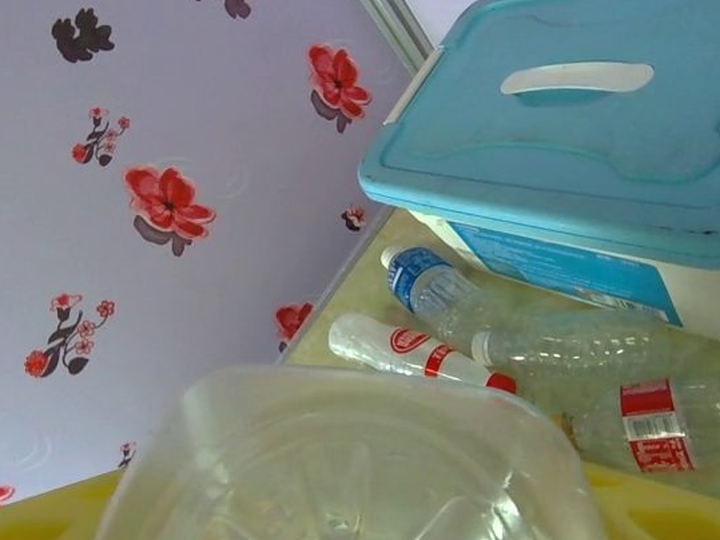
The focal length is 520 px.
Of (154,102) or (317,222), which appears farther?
(317,222)

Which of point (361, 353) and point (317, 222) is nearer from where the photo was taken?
point (361, 353)

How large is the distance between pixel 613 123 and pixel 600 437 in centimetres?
21.7

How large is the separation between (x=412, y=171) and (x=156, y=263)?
13.72 inches

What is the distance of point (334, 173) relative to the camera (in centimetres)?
73.5

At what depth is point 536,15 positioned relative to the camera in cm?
45.4

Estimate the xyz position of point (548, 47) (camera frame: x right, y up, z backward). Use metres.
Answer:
(0.150, 0.177, -0.422)

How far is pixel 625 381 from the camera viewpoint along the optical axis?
0.42 meters

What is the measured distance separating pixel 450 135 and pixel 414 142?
3.6 centimetres

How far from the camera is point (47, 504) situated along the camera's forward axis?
0.236 feet

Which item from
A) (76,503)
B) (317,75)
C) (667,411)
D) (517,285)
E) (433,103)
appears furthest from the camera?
(317,75)

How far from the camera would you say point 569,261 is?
40.9 centimetres

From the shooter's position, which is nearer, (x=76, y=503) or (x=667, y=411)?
(x=76, y=503)

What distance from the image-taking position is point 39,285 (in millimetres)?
546

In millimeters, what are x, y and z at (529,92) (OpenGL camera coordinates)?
(130, 136, -406)

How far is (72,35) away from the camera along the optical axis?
506 mm

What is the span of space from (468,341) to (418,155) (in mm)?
181

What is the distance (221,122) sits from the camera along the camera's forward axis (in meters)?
0.62

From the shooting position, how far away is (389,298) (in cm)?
62.7

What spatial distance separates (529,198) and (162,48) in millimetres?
434

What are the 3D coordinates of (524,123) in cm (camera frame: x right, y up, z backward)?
(12.2, 10.8, -39.2)

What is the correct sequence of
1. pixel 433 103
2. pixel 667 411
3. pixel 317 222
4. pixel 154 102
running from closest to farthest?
pixel 667 411
pixel 433 103
pixel 154 102
pixel 317 222

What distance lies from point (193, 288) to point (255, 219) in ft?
0.39
